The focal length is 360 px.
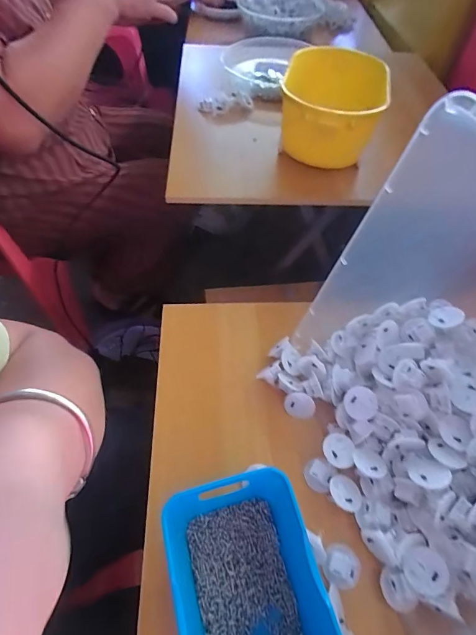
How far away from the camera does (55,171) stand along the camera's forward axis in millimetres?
698

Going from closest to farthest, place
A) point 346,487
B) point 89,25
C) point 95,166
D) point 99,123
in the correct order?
1. point 346,487
2. point 89,25
3. point 95,166
4. point 99,123

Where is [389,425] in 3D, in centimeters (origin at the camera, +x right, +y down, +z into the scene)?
(15.0, 10.7, 35.3)

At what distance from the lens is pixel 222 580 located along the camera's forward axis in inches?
11.80

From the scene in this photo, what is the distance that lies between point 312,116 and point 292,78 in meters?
0.161

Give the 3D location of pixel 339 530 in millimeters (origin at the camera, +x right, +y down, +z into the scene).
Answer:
(97, 204, 342)

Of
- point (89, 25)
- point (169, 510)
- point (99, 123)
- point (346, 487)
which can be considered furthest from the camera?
point (99, 123)

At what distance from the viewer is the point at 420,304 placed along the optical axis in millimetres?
398

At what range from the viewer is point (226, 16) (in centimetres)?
129.5

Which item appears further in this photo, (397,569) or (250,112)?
(250,112)

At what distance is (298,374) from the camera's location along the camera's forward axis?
41.1 cm

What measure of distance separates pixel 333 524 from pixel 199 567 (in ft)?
0.436

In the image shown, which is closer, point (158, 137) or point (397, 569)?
point (397, 569)

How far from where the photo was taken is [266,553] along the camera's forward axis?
0.315 metres

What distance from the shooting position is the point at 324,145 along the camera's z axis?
0.572 m

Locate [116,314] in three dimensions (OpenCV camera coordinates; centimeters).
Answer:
(-36.0, -1.0, 106.0)

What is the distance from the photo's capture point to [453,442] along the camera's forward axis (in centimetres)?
33.1

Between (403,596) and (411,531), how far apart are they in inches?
1.94

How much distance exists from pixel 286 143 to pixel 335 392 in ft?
1.490

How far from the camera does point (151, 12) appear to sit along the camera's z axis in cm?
62.8

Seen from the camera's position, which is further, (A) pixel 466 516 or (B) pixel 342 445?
(B) pixel 342 445

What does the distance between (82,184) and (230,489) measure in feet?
2.141

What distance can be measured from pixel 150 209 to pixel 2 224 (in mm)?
287
